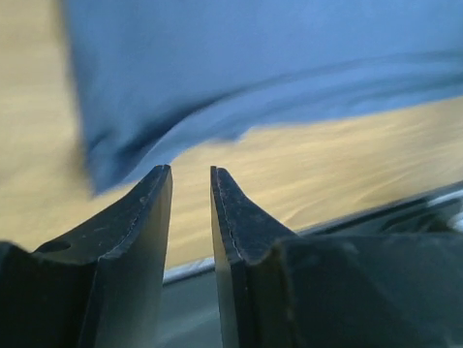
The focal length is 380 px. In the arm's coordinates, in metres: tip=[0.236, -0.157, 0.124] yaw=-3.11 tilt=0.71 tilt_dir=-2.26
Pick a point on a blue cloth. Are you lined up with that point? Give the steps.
Blue cloth: pixel (225, 15)
Where the gripper would land if lowered vertically: (108, 99)
Gap right in the picture ≈ 0.086 m
Gap up in the picture ≈ 0.047 m
Picture right, in the arm's axes = (cos(yaw), sin(yaw)) = (cos(-3.11), sin(-3.11)) = (-1.000, -0.032)
Picture up, in the arm's axes = (-sin(yaw), cos(yaw)) = (0.032, -1.000)
Move = gap right × picture right + gap up × picture up = 0.086 × (-1.000, -0.032) + 0.047 × (0.032, -1.000) = (-0.084, -0.050) m
Goal = tip + move = (0.236, -0.157) + (-0.084, -0.050) = (0.152, -0.207) m
Distance to move = √((-0.084)² + (-0.050)²) = 0.098 m
Lined up (within 0.02 m)? 0.098 ≥ 0.02, so no
